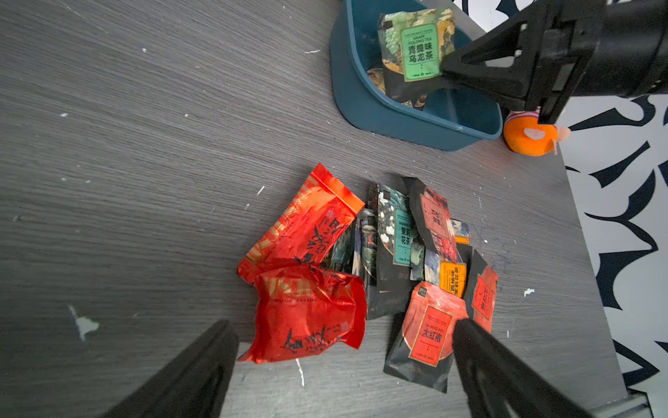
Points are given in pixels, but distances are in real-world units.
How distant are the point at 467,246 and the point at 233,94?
30.0cm

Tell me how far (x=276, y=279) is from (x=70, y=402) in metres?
0.12

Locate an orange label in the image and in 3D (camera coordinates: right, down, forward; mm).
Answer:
[451,277], at (123, 76, 254)

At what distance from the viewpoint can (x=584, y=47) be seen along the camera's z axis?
152 millimetres

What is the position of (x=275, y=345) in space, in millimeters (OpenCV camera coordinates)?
(-40, 86, 150)

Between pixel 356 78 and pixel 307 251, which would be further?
pixel 356 78

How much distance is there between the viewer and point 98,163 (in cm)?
15.6

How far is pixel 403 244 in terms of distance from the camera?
224 mm

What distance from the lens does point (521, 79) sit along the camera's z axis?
17.9 centimetres

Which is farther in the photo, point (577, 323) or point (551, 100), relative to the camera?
point (577, 323)

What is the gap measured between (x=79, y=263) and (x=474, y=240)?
15.67 inches

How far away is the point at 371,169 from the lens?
272mm

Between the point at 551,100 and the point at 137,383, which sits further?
the point at 551,100

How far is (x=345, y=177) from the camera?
0.824ft

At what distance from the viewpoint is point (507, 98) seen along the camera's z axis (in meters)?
0.20

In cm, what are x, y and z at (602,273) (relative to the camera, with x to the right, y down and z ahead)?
(61.4, 15.3, 54.0)

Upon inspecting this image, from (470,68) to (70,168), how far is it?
1.011ft

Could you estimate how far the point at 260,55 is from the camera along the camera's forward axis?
0.782 ft

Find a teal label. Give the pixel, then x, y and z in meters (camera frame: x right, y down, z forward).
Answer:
(397, 235), at (0.056, 0.029, 0.218)
